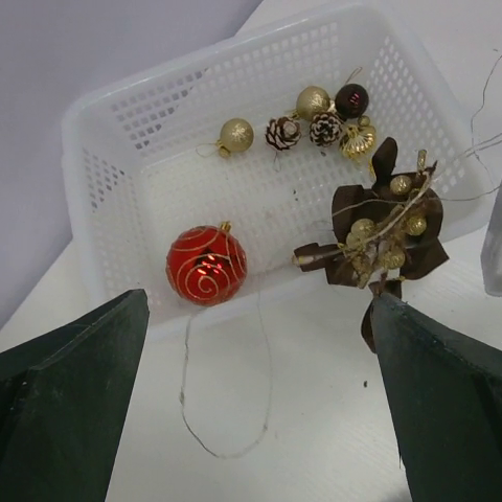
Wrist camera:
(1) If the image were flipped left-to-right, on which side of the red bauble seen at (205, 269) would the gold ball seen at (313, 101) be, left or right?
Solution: left
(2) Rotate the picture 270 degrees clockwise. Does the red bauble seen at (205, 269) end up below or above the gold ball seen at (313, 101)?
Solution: below
